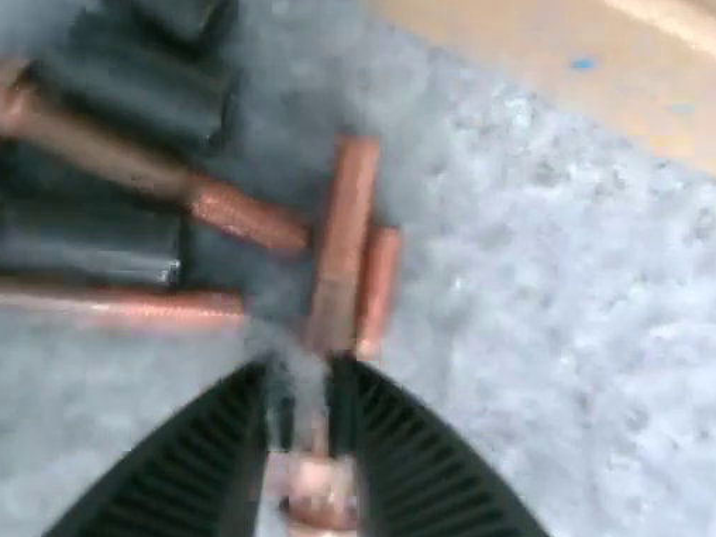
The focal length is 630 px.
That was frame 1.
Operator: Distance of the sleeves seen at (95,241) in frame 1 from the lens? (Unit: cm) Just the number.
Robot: 13.2
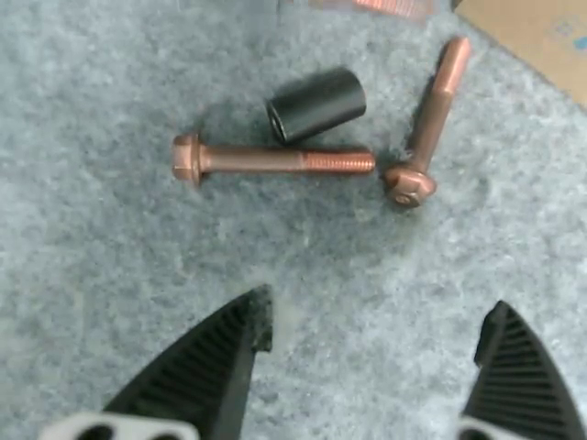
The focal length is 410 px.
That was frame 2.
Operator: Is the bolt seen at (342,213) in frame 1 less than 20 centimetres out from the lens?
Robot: yes
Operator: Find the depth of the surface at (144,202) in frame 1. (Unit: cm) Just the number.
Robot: 14.1
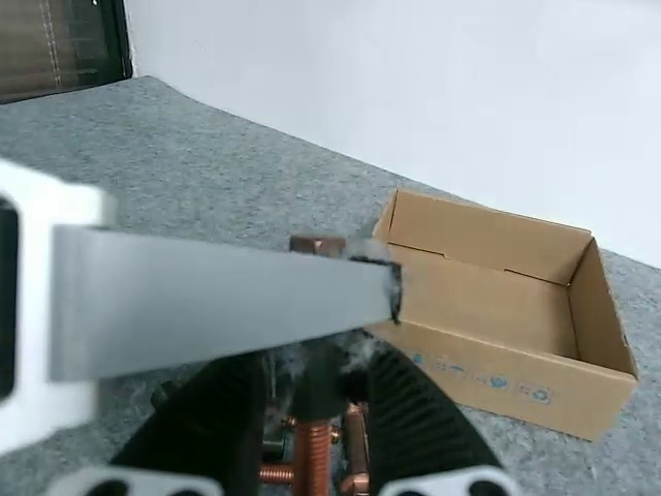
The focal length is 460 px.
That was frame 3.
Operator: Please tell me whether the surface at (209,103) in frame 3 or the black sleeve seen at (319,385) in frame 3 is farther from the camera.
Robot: surface at (209,103) in frame 3
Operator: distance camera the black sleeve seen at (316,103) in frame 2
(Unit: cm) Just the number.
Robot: 15.1
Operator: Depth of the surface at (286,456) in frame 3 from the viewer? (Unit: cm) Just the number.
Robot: 23.2
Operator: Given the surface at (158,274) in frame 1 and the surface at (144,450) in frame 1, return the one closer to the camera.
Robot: surface at (144,450) in frame 1
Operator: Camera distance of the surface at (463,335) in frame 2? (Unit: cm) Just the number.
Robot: 16.0
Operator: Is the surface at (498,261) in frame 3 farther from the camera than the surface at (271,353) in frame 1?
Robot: yes
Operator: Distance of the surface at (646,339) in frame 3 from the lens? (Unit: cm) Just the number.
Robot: 34.1
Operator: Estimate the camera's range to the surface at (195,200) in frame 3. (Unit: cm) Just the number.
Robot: 43.3
